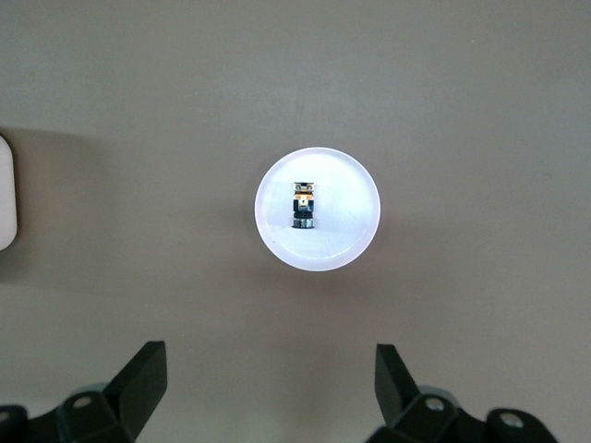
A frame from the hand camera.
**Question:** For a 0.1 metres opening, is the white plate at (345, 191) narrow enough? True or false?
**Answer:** False.

